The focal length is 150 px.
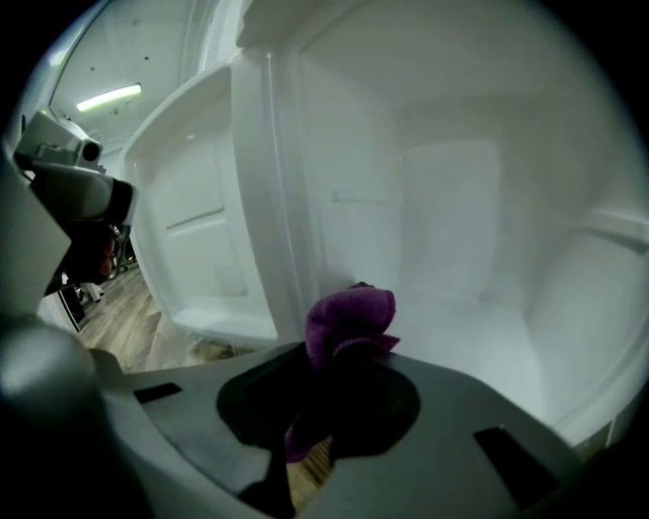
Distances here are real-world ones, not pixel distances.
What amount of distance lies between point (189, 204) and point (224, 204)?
63 mm

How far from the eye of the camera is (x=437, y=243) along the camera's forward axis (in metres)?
0.184

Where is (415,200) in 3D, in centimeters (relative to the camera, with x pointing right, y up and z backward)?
(12.4, 8.5, -18.6)

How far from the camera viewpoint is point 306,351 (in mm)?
91

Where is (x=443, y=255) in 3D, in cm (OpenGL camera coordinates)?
(16.5, 0.8, -18.3)

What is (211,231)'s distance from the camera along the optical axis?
169mm

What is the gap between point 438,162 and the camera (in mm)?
150

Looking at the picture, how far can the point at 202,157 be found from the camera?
0.134 meters

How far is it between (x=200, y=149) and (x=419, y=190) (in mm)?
287

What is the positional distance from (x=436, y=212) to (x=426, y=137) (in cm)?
10.3

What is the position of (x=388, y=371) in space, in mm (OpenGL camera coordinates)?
(28, -48, -56)

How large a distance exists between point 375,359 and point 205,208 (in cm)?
22.9

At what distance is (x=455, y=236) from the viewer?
165 millimetres

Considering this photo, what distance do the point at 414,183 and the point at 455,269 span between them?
132 mm

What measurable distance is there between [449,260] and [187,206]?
14.41 inches

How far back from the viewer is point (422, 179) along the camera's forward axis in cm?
17.1

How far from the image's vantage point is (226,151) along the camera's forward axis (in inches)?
5.21

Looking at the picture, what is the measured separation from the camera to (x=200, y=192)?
0.493 feet
